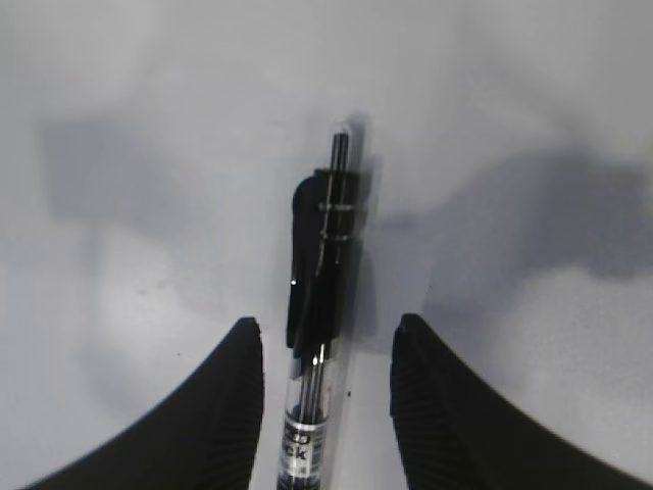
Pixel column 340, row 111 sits 5.0 inches from the camera.
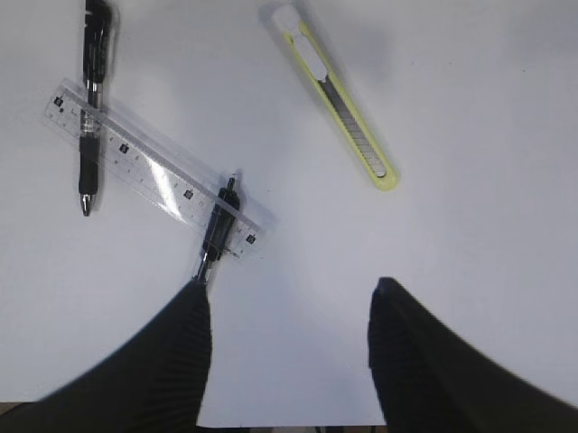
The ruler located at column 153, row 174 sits 11.3 inches from the camera.
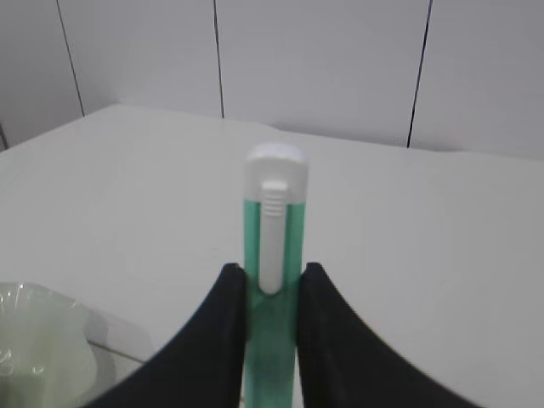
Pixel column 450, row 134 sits 30.6 inches from the camera.
